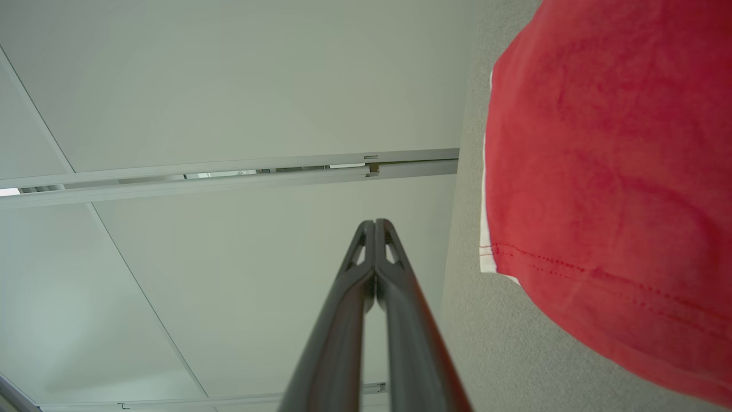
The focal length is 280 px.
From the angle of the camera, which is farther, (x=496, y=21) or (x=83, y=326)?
(x=83, y=326)

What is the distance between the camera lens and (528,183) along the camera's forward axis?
128 mm

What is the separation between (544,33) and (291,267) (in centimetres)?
81.4

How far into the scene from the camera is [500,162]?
0.139 meters

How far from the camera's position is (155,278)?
0.785 metres

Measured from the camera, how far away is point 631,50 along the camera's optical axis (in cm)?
9.4

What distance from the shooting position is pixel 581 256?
109 millimetres

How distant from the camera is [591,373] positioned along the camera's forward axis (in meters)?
0.190

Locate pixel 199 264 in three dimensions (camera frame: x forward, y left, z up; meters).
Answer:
(0.779, 0.468, -0.168)

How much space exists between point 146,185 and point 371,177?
1.774 ft

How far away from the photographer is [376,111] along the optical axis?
0.658 meters

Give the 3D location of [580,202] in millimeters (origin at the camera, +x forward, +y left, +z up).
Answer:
(108, -82, 1)

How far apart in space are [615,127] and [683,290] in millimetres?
54

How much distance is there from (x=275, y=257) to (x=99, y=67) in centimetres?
57.2

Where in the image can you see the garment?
(606,171)

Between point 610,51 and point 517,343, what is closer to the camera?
point 610,51

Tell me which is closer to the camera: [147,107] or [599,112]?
[599,112]

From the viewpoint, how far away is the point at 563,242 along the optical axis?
116 millimetres
